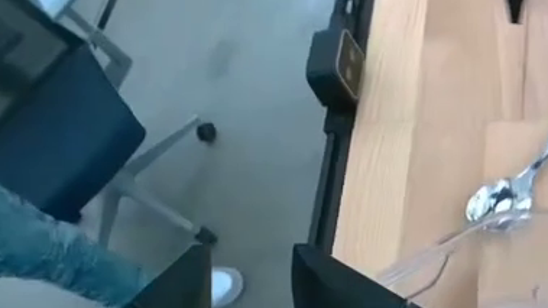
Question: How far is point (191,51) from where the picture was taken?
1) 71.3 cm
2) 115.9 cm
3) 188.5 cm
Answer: 3

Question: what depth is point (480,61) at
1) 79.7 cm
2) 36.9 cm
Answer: 2

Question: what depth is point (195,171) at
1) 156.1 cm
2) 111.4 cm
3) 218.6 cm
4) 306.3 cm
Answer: 1

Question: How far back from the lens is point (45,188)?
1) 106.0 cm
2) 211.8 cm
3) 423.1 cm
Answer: 1

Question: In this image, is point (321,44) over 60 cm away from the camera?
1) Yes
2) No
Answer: 2

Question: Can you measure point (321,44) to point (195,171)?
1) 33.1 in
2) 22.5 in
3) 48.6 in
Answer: 3

